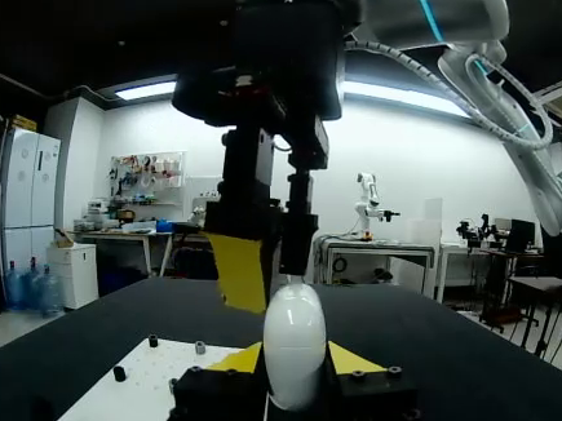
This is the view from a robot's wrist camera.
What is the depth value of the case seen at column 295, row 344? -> 3.7 inches
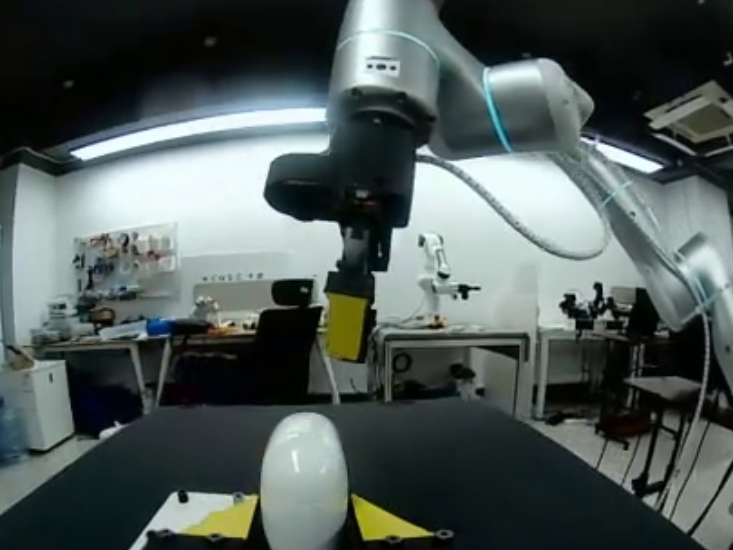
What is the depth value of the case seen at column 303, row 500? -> 3.5 inches
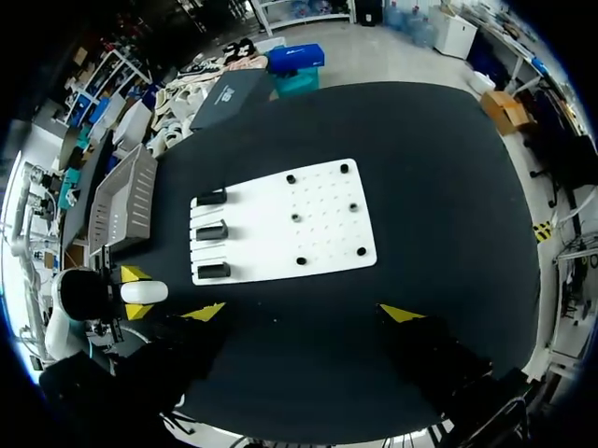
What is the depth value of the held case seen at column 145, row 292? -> 5.4 inches
